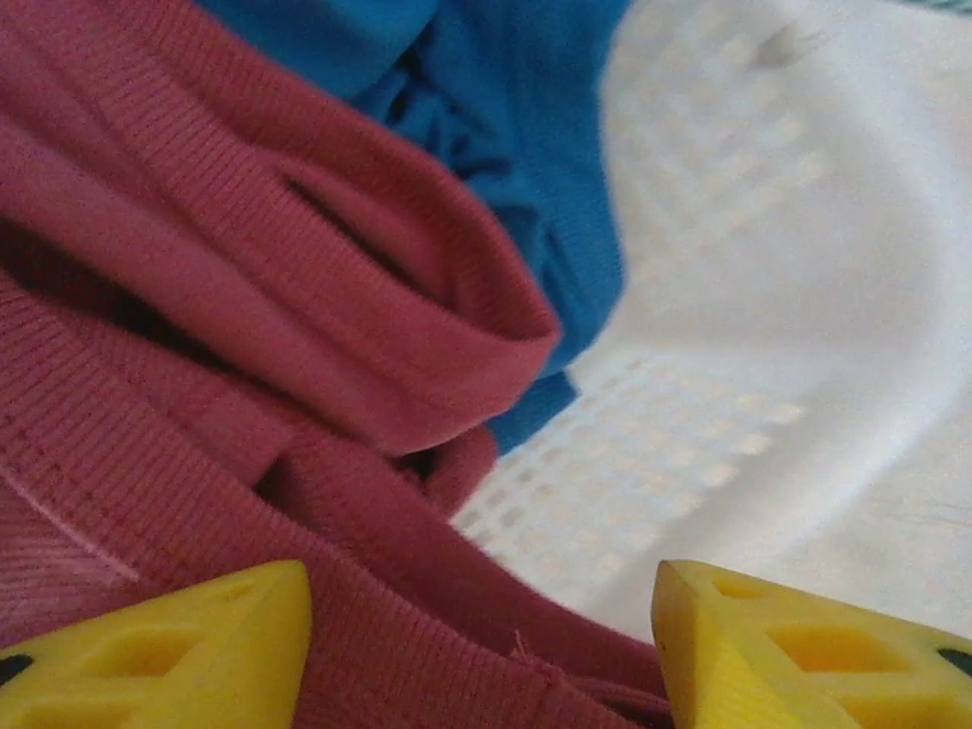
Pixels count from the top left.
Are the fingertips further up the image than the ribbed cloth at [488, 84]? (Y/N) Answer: N.
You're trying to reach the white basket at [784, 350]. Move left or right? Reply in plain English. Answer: To center on the white basket, the arm must translate right.
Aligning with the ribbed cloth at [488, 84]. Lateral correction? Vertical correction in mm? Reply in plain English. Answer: To center the ribbed cloth at [488, 84] on the tool axis, the gripper moves 2 mm to the right and 71 mm up.
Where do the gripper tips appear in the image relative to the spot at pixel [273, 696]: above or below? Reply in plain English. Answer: The gripper tips appear above the spot at pixel [273, 696] in the image.
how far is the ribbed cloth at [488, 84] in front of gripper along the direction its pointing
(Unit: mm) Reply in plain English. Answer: The gripper's remaining advance to be level with the ribbed cloth at [488, 84] is 99 mm.
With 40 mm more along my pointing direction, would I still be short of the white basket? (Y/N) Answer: Y
